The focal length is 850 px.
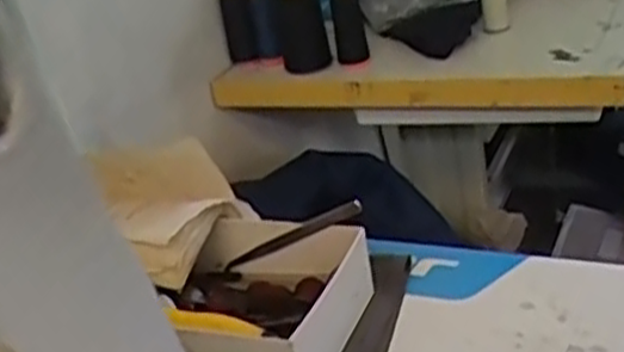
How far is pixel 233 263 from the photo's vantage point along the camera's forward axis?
0.66 metres

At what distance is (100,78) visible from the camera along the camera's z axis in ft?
3.04

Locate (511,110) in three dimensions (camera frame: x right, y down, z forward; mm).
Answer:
(225, -74, 953)

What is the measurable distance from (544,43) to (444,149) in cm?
31.4

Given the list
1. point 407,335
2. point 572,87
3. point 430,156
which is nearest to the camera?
point 407,335

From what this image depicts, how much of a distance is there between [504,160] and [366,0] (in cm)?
73.8

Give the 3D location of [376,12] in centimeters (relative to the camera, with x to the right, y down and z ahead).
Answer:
(8.5, -21.6, 111.7)

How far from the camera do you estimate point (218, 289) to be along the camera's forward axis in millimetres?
625

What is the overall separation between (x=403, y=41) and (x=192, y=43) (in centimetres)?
27.2

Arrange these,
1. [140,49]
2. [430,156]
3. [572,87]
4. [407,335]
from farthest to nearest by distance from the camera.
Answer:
[430,156]
[140,49]
[572,87]
[407,335]

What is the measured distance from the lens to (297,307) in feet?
1.85

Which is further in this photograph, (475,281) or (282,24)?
(282,24)

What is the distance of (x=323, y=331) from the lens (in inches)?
21.42

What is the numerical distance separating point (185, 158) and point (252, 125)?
56.1 cm

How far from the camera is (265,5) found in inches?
42.07

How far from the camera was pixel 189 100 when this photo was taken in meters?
1.07

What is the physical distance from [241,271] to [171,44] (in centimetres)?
45.8

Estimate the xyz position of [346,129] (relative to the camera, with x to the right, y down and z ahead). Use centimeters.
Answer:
(5.1, -6.8, 124.6)

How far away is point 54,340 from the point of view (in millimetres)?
77

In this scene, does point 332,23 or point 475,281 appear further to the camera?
point 332,23

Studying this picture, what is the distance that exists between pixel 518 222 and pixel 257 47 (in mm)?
448

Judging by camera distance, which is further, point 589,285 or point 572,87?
point 572,87

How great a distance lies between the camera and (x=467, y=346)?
0.56 m
